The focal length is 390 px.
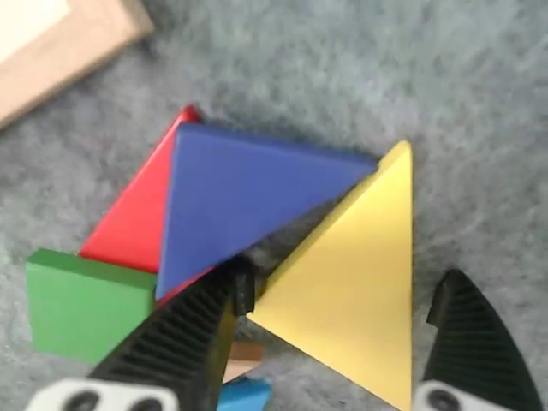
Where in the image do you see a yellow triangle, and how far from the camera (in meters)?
(350, 291), 0.109 meters

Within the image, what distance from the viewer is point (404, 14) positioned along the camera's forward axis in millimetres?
82

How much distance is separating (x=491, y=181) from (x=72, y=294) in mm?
116

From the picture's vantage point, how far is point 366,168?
92 millimetres

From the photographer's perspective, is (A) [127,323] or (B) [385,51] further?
(A) [127,323]

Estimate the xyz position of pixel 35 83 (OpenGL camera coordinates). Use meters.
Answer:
(-0.054, 0.027, -0.085)

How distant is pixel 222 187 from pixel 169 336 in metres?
0.04

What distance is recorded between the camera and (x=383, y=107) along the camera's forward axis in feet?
0.30

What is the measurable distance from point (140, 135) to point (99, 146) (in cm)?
1.2

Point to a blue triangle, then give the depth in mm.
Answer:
(248, 193), 94 mm

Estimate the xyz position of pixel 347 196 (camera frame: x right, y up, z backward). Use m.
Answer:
(0.017, 0.002, -0.102)

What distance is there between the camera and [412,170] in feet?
0.30

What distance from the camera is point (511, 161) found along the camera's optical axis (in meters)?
0.10

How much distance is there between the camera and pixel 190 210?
0.315 ft

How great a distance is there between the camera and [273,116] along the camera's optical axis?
95mm

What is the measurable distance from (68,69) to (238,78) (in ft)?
0.12

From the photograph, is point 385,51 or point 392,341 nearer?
point 385,51

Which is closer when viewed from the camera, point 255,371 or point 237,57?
point 237,57

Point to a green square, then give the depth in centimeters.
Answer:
[81, 300], 10.8 centimeters

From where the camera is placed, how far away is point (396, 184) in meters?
0.09
